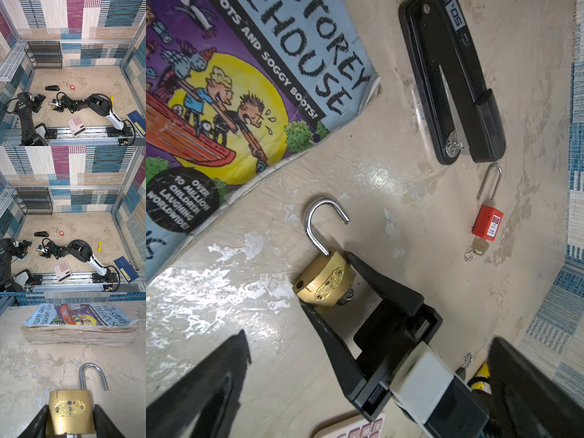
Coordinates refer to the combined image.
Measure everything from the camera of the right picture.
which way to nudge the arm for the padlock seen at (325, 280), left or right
Should be left.

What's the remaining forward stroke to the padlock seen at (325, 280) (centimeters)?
Approximately 10.3 centimeters.

